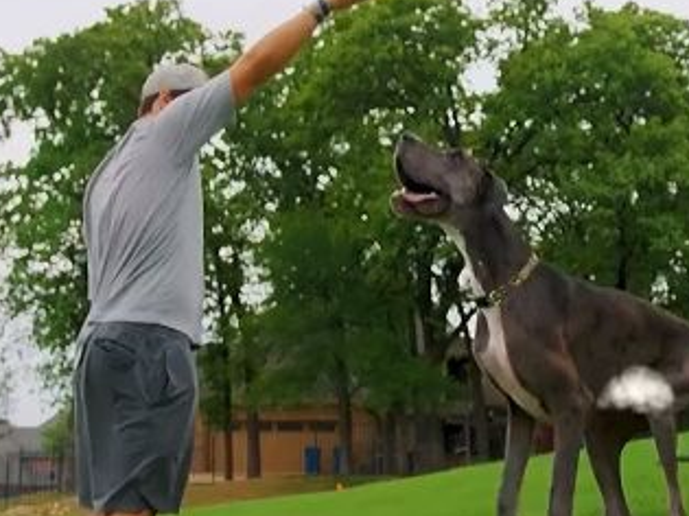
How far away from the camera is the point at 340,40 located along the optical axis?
39748mm

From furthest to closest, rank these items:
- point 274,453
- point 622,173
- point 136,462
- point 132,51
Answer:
1. point 274,453
2. point 132,51
3. point 622,173
4. point 136,462

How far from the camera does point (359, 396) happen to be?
158ft

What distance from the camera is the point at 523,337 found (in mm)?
7467

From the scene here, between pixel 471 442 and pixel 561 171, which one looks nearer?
pixel 561 171

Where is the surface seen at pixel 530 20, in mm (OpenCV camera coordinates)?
(5821, -7455, 41998)

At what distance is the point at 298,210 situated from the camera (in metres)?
42.8

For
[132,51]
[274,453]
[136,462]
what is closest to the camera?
[136,462]

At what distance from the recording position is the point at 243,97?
208 inches

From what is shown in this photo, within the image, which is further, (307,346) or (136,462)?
(307,346)

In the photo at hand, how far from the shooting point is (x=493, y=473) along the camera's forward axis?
61.7 feet

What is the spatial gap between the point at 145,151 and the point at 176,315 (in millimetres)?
671

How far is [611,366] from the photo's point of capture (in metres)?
7.99

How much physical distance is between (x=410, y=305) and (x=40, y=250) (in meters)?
11.5

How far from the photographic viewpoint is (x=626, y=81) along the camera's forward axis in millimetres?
38173

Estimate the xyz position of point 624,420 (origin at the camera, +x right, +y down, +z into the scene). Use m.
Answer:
(1.75, 1.02, 8.33)

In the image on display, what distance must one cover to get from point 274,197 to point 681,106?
14.4 meters

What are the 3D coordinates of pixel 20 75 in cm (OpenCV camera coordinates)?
(-1050, -596, 4521)

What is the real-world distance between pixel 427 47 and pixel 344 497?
74.4 feet

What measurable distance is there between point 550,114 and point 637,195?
345 centimetres

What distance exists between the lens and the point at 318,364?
136 ft

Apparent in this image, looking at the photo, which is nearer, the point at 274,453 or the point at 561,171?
the point at 561,171

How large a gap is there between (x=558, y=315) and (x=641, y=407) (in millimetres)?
927
